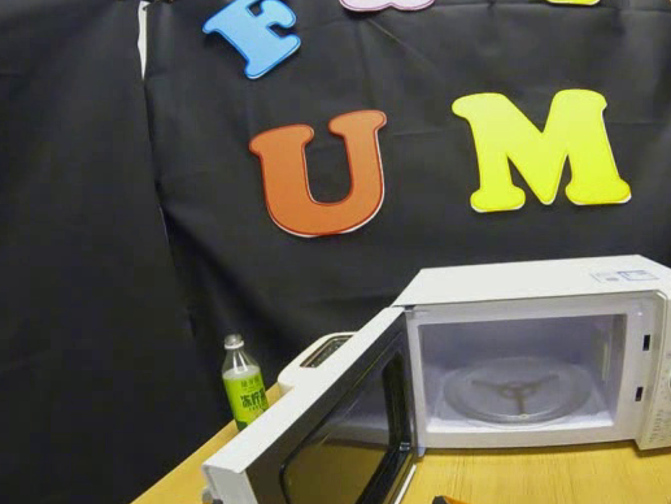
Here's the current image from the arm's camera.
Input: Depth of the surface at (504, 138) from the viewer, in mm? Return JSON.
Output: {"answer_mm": 776}
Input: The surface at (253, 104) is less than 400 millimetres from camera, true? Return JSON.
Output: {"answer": false}
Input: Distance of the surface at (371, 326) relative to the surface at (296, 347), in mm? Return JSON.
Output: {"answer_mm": 514}
